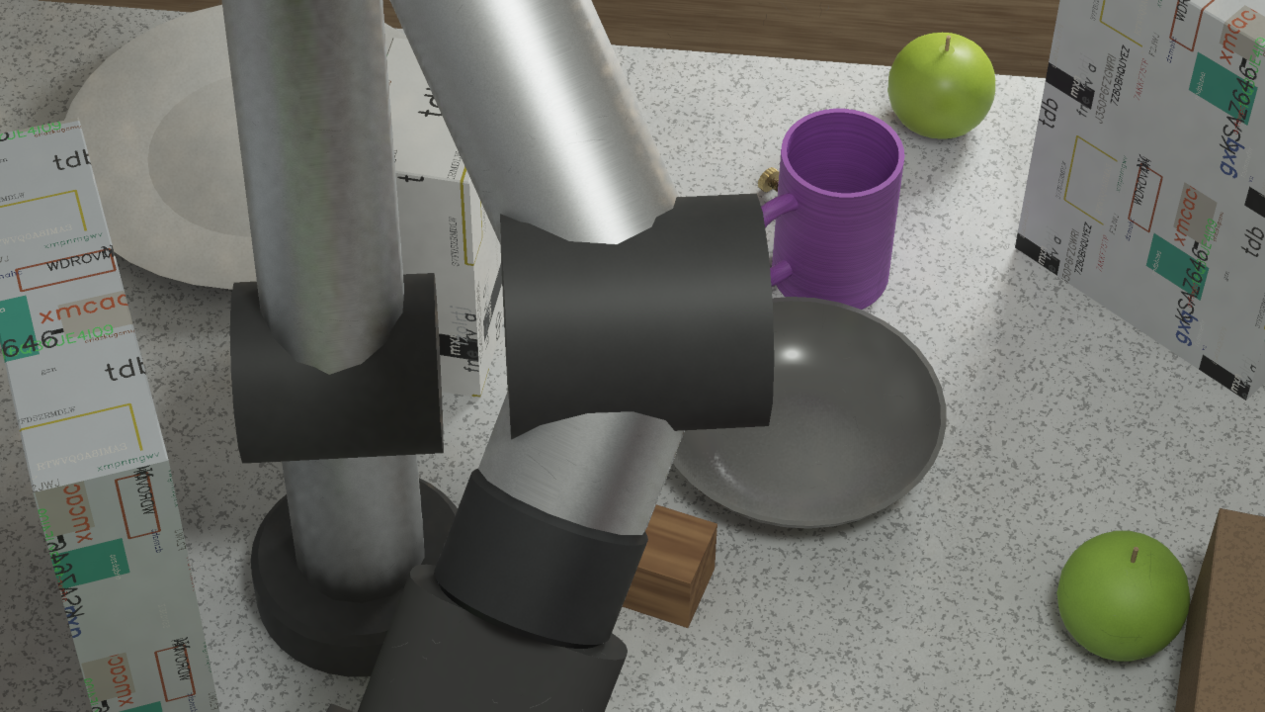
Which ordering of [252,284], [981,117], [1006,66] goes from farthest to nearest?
[1006,66], [981,117], [252,284]

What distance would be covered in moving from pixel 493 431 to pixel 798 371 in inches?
20.09

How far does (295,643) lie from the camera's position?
4.248 ft

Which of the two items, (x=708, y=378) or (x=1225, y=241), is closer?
(x=708, y=378)

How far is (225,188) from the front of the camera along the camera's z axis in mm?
1510

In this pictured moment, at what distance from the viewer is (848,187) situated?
1.470 m

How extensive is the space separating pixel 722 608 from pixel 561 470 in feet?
1.443

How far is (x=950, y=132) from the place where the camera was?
152.2cm

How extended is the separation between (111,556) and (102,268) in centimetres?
12.2

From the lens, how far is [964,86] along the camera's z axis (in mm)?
1506

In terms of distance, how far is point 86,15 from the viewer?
1.606m

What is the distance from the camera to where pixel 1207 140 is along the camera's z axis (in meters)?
1.329

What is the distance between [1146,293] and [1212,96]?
156 mm

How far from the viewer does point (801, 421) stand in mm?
1407

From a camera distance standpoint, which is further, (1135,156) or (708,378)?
(1135,156)

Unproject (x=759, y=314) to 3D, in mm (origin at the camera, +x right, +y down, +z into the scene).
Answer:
(43, -14, 894)

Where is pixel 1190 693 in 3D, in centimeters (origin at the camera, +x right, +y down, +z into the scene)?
(26.0, 15.7, 123.2)
